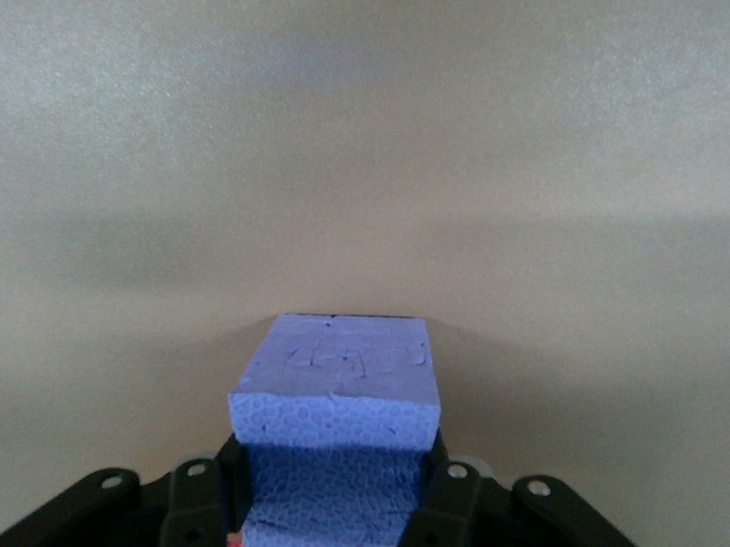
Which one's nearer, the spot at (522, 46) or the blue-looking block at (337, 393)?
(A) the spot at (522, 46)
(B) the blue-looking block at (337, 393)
B
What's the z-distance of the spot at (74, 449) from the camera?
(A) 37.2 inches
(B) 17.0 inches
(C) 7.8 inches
C
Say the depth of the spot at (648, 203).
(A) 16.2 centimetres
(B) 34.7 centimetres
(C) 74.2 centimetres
A
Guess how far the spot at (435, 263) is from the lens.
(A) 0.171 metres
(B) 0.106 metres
A
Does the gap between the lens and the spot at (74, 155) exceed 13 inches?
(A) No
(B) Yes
A
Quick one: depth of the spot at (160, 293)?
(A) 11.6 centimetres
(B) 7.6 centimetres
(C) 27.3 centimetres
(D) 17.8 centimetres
D
